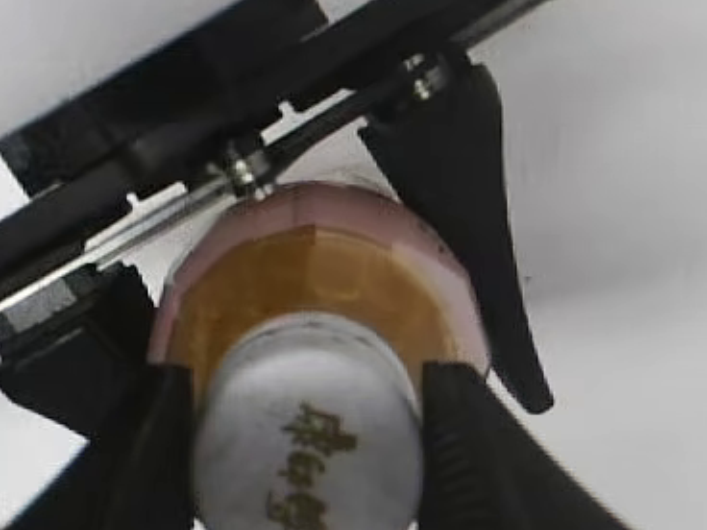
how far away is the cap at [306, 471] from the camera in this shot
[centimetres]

12 cm

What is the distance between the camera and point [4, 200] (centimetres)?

33 cm

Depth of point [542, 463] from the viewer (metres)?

0.09 m

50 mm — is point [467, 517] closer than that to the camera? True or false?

false

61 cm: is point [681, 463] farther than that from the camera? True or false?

false

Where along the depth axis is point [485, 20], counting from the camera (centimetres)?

19 cm

